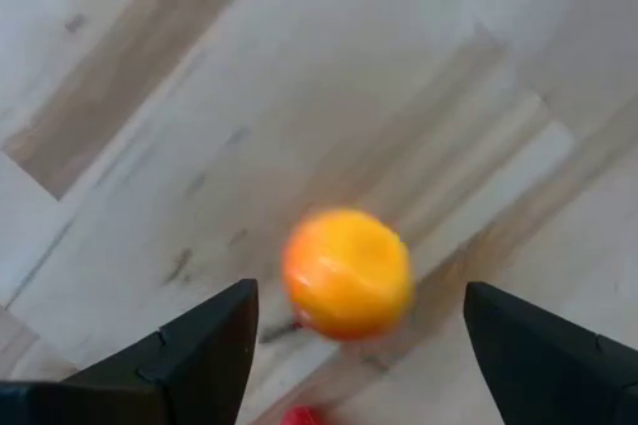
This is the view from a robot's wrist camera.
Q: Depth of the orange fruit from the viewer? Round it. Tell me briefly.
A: The orange fruit sits about 9 centimetres away.
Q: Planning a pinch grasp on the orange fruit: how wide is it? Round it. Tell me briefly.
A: 3 centimetres, roughly.
